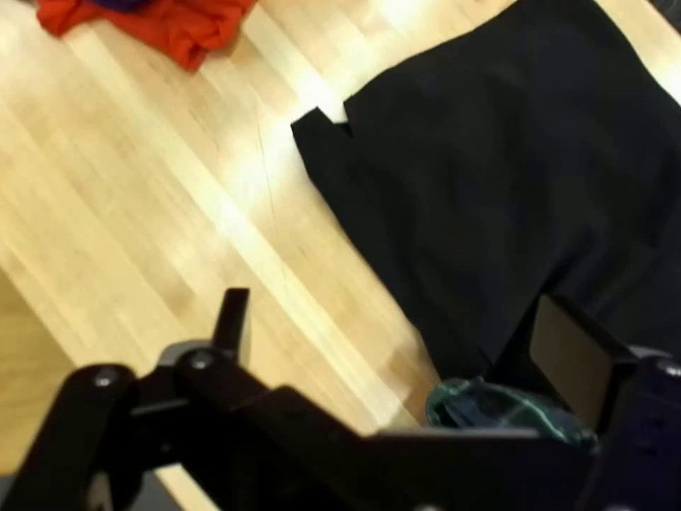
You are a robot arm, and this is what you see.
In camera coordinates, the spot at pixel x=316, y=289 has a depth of 17.9 in.
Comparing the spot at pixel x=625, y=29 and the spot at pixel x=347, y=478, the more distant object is the spot at pixel x=625, y=29.
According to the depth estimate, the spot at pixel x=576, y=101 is 16.6 in from the camera.
